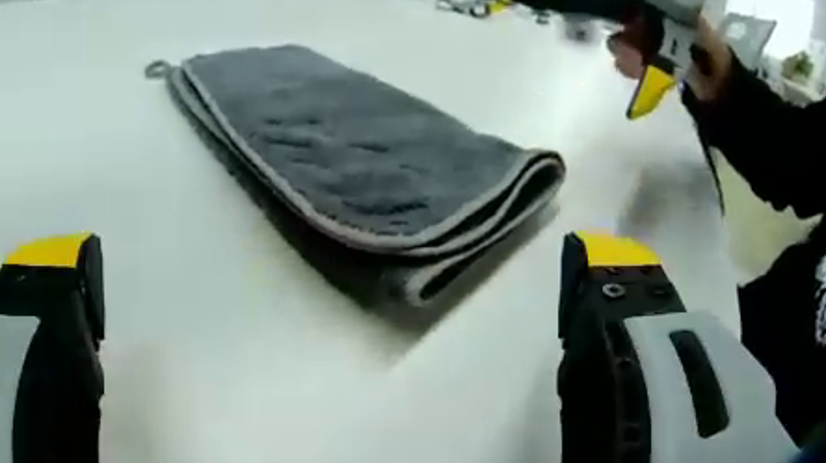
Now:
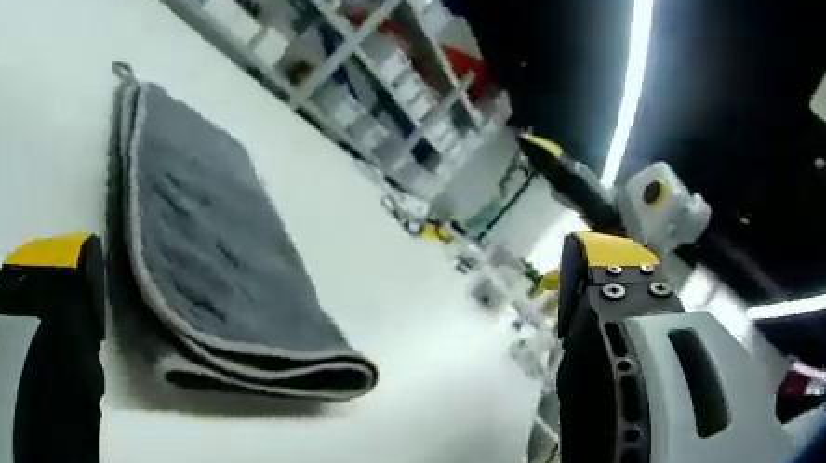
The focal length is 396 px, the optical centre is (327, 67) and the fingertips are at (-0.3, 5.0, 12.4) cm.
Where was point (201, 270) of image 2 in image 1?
[365, 181]
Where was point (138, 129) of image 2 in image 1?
[212, 103]
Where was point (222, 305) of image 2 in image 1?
[410, 196]
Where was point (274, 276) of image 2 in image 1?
[423, 135]
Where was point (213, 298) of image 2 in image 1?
[397, 197]
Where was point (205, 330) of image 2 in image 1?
[419, 229]
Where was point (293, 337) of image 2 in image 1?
[476, 179]
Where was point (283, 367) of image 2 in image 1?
[495, 208]
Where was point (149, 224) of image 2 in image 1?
[295, 176]
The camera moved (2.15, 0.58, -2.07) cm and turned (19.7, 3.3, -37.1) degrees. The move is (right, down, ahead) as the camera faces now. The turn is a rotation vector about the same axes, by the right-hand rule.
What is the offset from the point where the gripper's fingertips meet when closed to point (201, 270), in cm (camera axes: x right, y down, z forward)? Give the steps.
Same point in image 1: (365, 181)
Lens distortion: too large to triangulate
Depth ≈ 20.7 cm
Right of the camera ≈ -7.5 cm
Down from the camera ≈ 12.2 cm
From the fingertips = (right, down, depth) - fingertips = (-7.5, 12.2, 20.7) - (-0.3, 5.0, 12.4) = (-7.2, 7.2, 8.3) cm
Between the fingers? no
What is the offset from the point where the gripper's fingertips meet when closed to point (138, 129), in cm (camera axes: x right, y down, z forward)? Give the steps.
Same point in image 1: (212, 103)
Lens distortion: too large to triangulate
Depth ≈ 30.9 cm
Right of the camera ≈ -16.1 cm
Down from the camera ≈ 5.3 cm
From the fingertips = (right, down, depth) - fingertips = (-16.1, 5.3, 30.9) - (-0.3, 5.0, 12.4) = (-15.8, 0.3, 18.5) cm
Between the fingers? no
